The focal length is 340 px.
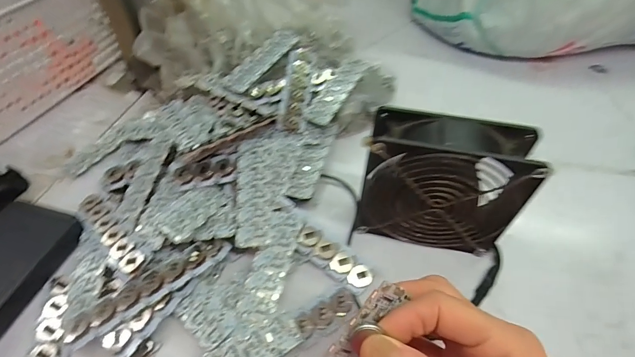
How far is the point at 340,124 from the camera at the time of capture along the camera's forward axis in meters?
0.377

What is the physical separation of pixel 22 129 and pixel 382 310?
0.476 metres

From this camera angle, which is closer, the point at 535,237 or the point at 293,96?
the point at 535,237

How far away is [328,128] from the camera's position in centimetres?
37.2

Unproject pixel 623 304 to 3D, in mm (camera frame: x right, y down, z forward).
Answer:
(251, 104, 280)

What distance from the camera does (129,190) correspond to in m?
0.319

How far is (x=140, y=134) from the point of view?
0.363 meters

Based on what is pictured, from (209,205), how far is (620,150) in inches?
18.29

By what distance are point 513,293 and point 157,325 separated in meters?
0.282

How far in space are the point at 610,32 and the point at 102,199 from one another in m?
0.675

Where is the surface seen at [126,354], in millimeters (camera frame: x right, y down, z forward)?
(-132, 121, 235)

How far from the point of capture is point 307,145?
353 mm

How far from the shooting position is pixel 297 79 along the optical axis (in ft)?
1.248

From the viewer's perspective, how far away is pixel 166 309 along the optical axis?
25.6cm

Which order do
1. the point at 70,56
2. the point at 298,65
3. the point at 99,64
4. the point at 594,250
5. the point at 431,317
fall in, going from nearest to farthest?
the point at 431,317 < the point at 594,250 < the point at 298,65 < the point at 70,56 < the point at 99,64

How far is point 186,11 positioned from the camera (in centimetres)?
42.4

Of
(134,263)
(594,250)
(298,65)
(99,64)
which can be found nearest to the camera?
(134,263)

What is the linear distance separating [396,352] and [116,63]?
55.4 centimetres

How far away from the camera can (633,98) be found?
46.1 centimetres

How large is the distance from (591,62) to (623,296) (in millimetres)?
395

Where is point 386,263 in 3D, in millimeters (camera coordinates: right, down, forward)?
(59, 73, 291)

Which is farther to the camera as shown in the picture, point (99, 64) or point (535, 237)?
point (99, 64)

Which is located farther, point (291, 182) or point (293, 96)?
point (293, 96)
